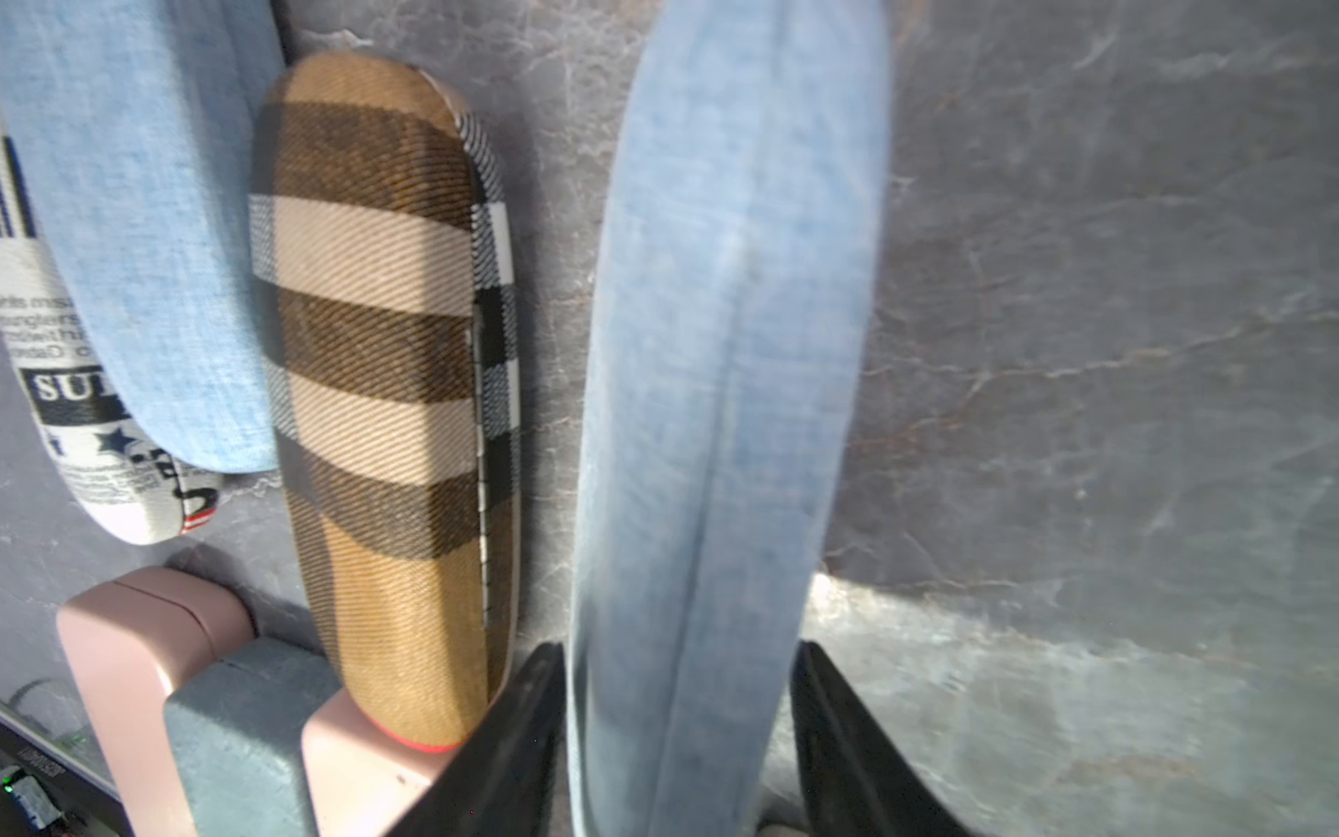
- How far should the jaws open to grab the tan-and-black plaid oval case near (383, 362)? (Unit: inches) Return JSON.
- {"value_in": 2.2}
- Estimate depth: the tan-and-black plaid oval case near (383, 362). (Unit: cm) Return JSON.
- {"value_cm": 8.9}
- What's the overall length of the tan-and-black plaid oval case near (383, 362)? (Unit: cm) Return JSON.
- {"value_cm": 14.7}
